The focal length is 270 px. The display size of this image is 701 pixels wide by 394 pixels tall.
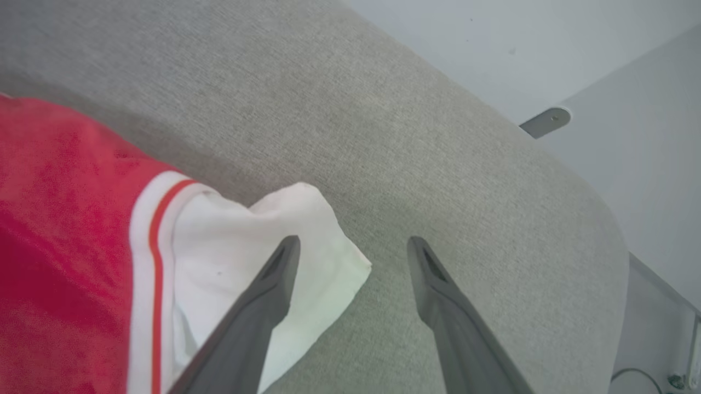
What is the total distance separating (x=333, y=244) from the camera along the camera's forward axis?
0.15 meters

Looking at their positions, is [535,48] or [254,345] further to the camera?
[535,48]

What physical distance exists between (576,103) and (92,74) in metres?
0.51

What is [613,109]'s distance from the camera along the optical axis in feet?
1.11

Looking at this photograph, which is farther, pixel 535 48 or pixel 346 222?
pixel 535 48

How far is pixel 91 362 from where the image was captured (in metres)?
0.12

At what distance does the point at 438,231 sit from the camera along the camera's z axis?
19.9cm

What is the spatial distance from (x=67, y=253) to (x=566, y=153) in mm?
589

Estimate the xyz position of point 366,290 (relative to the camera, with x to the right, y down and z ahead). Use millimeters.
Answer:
(11, 60, 173)

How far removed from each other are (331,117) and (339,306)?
125 mm

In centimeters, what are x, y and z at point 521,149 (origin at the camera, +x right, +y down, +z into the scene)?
(16.1, -4.4, 24.9)

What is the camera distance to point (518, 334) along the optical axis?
207mm

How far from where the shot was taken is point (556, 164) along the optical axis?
0.26 meters

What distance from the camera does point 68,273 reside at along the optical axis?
11.8 cm

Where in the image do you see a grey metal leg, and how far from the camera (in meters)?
[544, 121], 0.395 meters

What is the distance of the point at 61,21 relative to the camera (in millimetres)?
151

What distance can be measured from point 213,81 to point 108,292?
131 mm

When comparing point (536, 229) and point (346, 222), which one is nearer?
point (346, 222)
